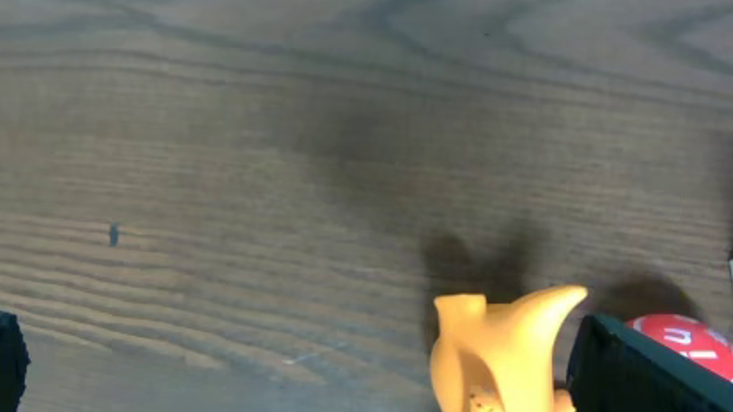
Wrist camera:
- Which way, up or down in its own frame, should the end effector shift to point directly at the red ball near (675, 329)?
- down
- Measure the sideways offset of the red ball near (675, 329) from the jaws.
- 18.7 cm right
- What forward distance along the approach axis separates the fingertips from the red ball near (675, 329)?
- 13.6 cm
